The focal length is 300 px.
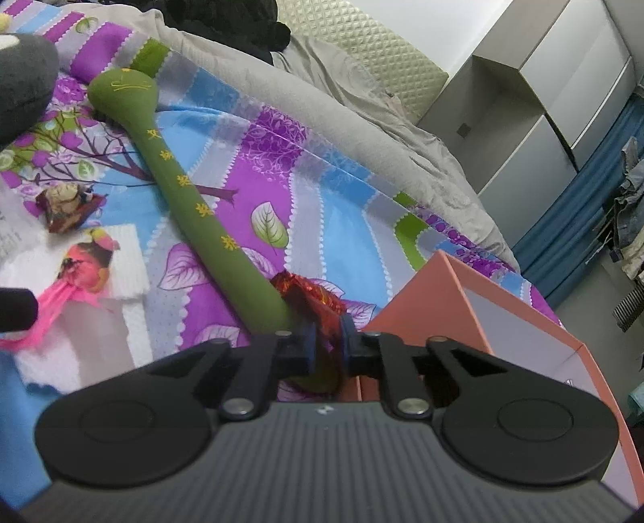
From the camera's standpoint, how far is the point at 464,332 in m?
0.122

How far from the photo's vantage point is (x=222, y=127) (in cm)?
33.6

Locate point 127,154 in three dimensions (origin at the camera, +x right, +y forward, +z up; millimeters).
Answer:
(-190, 229, 89)

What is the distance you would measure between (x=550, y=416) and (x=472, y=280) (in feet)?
0.473

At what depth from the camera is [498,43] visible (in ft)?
4.127

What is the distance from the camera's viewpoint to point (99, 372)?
0.348 ft

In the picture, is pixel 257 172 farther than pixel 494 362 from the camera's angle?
Yes

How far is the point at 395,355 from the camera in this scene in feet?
0.265

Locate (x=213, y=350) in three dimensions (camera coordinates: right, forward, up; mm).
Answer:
(-33, 80, -30)

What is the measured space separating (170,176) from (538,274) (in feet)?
7.549

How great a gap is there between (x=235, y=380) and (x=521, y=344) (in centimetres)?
27.9

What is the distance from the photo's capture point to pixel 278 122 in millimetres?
386

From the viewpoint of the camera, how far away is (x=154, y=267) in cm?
17.7

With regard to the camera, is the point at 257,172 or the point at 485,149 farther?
the point at 485,149

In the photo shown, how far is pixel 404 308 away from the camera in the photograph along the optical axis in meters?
0.171

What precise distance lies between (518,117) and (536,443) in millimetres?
2031

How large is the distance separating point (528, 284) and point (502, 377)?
27.10 inches

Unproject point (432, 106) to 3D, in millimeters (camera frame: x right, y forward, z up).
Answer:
(676, 1673, 905)

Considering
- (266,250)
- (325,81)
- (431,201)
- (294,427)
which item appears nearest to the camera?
(294,427)

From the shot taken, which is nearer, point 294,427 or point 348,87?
point 294,427

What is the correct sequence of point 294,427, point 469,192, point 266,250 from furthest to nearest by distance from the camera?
point 469,192 > point 266,250 > point 294,427

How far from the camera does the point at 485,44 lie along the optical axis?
1355mm

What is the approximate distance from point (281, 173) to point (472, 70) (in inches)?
73.53
